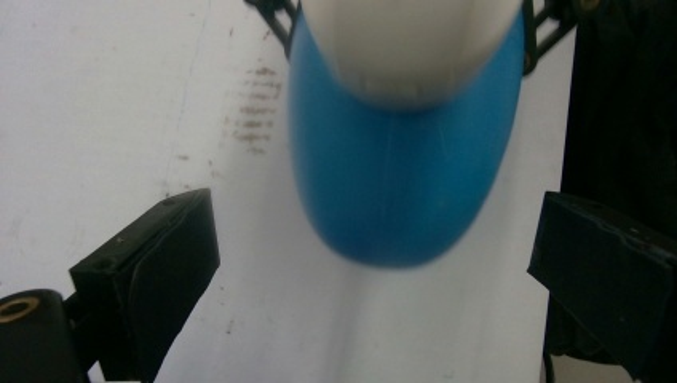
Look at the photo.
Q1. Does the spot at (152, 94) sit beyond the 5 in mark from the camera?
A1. Yes.

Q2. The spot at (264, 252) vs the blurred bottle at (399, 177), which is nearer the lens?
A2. The blurred bottle at (399, 177) is nearer.

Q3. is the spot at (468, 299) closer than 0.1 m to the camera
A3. No.

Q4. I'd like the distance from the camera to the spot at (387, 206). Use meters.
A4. I'd estimate 0.069 m.

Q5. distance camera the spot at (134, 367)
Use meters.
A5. Depth: 0.071 m.

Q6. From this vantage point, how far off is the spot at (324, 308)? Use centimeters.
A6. 25.3 cm or so.

